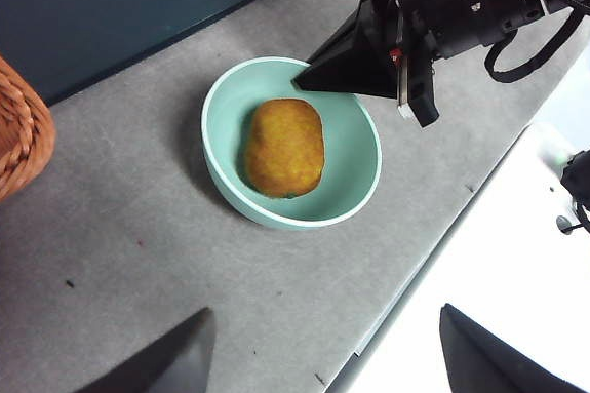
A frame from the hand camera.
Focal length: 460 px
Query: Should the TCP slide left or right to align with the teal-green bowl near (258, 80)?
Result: left
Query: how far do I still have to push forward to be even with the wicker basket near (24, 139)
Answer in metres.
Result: approximately 0.114 metres
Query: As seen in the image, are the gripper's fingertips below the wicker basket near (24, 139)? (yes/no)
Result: yes
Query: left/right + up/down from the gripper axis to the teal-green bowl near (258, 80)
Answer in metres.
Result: left by 0.049 metres, then up by 0.040 metres
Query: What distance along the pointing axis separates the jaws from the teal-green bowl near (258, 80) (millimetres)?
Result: approximately 223 millimetres
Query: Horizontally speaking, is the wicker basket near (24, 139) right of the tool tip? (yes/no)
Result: no
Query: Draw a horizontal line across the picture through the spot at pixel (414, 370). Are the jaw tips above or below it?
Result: above
